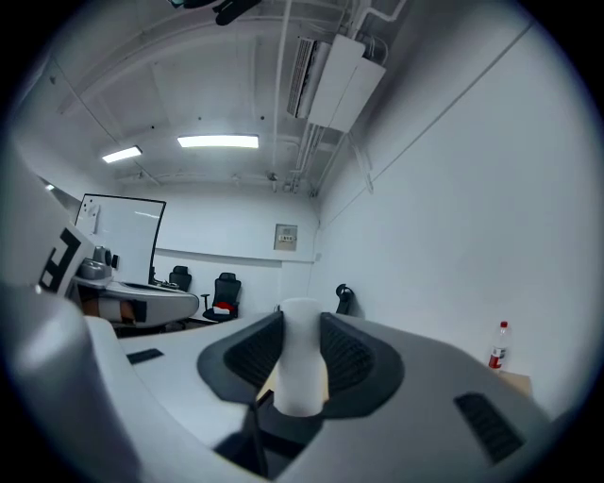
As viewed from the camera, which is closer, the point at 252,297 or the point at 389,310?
the point at 389,310

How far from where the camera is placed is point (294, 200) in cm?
332.6

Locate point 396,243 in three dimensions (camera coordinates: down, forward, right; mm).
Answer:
(12, 1021, 736)

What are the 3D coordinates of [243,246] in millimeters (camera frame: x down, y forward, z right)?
(93, 2858, -1275)

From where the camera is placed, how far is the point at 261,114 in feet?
5.82

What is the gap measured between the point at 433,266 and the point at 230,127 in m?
3.22

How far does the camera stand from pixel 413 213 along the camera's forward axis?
0.88 metres

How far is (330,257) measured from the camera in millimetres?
2348

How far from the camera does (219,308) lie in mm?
2188

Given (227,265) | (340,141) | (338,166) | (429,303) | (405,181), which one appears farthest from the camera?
(227,265)

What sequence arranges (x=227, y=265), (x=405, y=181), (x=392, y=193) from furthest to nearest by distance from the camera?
(x=227, y=265)
(x=392, y=193)
(x=405, y=181)

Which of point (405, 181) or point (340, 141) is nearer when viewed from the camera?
point (405, 181)

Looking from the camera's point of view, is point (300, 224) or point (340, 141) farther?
point (300, 224)

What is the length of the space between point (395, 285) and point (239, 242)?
9.278 ft

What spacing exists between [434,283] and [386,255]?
48.6 centimetres

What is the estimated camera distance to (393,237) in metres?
1.07

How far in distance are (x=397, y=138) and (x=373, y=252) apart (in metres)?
1.12

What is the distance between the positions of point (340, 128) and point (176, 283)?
3966mm

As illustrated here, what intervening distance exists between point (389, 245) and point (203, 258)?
3310mm

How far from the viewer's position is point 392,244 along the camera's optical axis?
1069 mm

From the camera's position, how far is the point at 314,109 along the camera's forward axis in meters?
1.30

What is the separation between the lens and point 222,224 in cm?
283.7

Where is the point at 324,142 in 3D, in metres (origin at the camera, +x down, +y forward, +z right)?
(-1.717, 2.152, 0.338)
